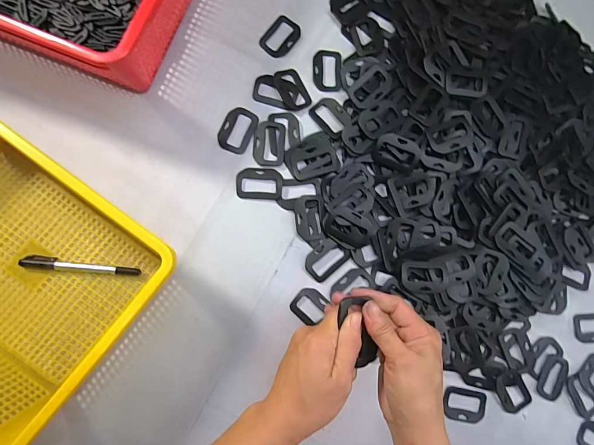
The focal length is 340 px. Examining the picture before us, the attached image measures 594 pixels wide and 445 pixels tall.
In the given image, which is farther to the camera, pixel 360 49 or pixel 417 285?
pixel 360 49

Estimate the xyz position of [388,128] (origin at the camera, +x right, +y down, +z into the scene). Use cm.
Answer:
(12.8, -12.9, 46.3)

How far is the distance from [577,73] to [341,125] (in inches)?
14.69

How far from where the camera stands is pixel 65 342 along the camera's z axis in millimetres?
424

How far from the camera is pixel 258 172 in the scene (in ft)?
1.529

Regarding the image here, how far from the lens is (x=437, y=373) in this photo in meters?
0.266

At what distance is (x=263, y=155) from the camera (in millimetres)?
471

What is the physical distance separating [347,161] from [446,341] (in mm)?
274

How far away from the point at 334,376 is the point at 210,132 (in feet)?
1.136

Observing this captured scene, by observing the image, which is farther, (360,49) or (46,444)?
(360,49)

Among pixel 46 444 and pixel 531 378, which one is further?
pixel 531 378

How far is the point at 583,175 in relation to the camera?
18.74 inches

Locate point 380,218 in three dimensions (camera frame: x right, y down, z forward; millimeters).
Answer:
(117, -6, 468)

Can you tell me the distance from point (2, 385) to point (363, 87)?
551 millimetres

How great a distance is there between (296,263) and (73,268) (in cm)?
27.0

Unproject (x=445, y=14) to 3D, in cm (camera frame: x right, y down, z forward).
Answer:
(21.3, -29.8, 47.6)

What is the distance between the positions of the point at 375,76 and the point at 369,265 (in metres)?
0.264

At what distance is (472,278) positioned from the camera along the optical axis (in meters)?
0.444

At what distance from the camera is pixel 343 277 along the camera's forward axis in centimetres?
46.0

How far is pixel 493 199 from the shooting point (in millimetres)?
449

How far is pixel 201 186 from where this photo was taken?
46.4 cm
